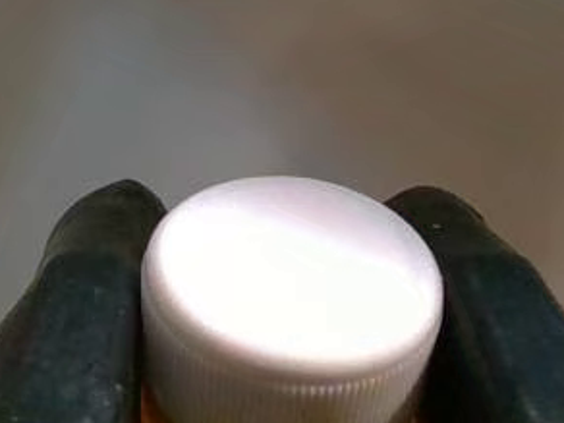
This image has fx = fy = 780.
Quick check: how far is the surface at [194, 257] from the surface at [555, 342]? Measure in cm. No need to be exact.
It's about 3 centimetres.

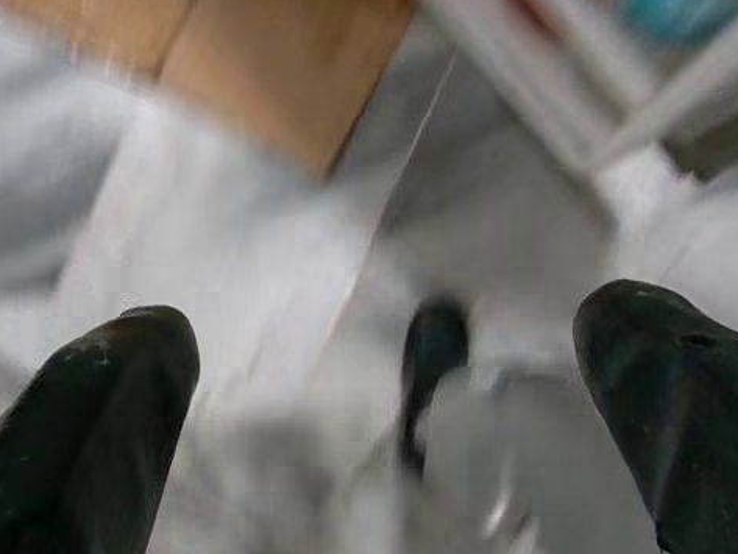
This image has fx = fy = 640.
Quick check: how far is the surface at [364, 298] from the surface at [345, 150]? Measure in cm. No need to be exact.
It's about 16 centimetres.

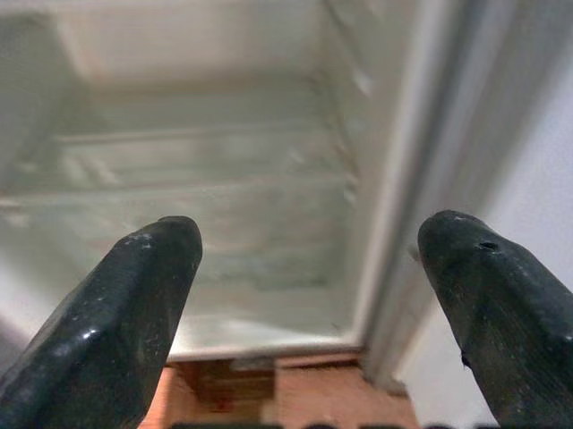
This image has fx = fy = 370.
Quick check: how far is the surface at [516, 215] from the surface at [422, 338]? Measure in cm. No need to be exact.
It's about 19 centimetres.

